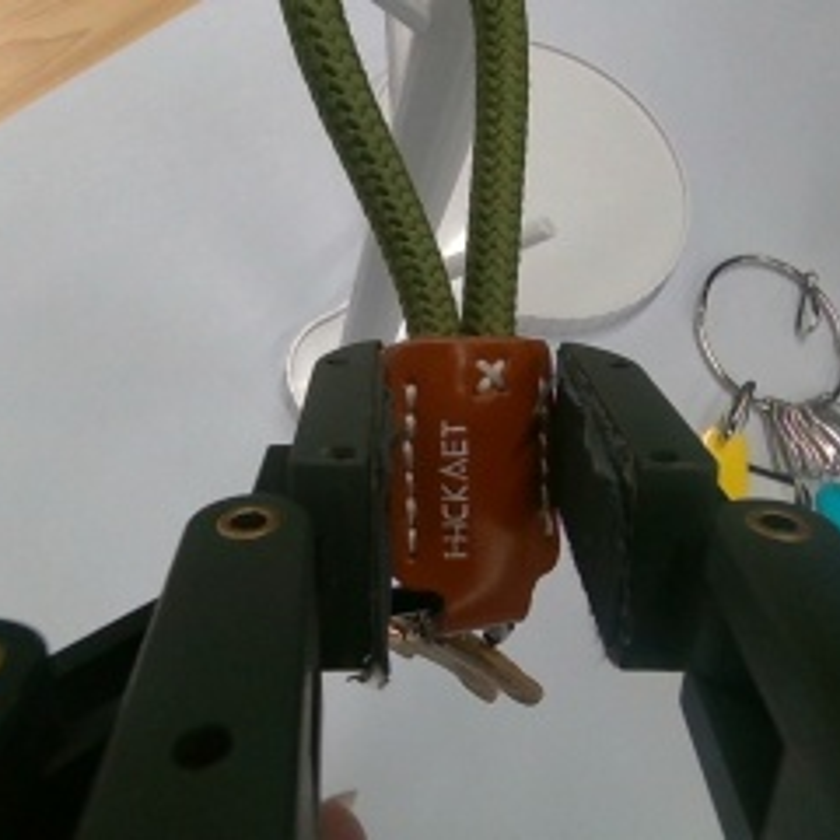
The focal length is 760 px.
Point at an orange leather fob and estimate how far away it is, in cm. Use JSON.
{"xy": [470, 519], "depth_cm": 10.0}
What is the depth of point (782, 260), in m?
0.40
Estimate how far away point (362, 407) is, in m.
0.09
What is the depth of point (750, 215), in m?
0.41
